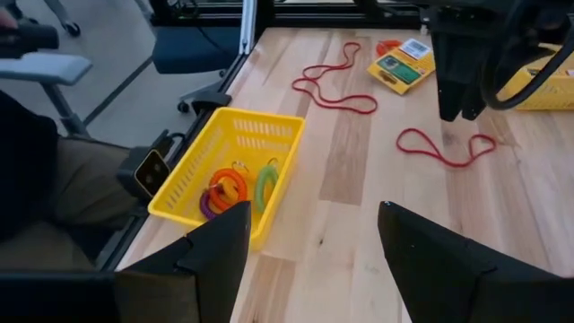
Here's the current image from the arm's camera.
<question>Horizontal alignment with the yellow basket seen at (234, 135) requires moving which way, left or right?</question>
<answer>Left</answer>
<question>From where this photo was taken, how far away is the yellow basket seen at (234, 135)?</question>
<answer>36.9 cm</answer>
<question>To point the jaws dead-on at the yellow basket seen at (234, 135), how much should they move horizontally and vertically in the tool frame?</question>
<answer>Left 7.8 cm, down 4.1 cm</answer>
